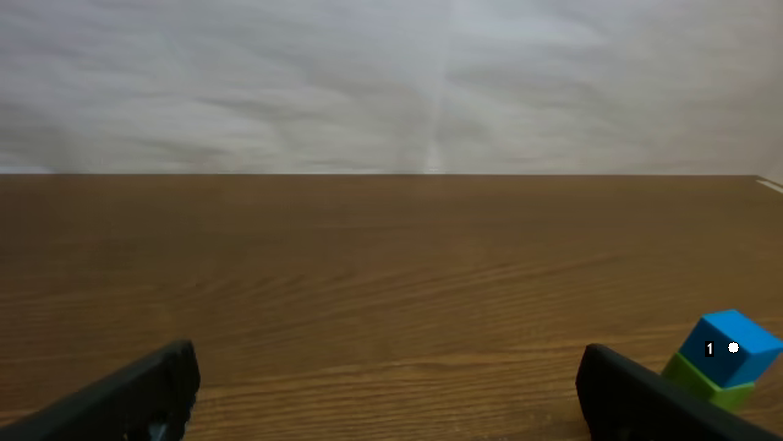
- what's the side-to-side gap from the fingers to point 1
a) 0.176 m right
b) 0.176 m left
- a
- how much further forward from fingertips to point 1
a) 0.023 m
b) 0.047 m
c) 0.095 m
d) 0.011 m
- c
